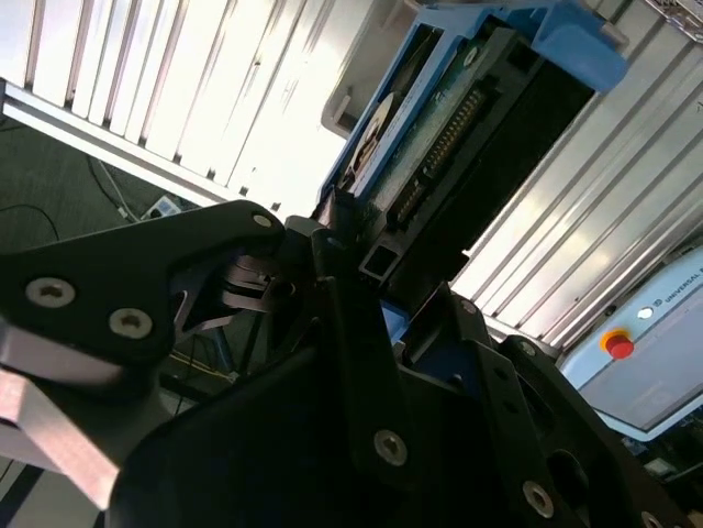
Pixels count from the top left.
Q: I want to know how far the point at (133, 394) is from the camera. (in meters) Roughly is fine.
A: It's 0.07m away.
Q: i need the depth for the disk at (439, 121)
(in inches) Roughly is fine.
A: Estimated at 4in.
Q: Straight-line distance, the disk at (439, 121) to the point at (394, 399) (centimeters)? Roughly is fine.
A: About 7cm.
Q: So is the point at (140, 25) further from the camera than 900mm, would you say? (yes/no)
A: no
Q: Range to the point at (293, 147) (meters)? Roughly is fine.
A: It's roughly 0.47m from the lens.
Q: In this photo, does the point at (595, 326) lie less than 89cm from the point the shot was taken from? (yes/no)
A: yes
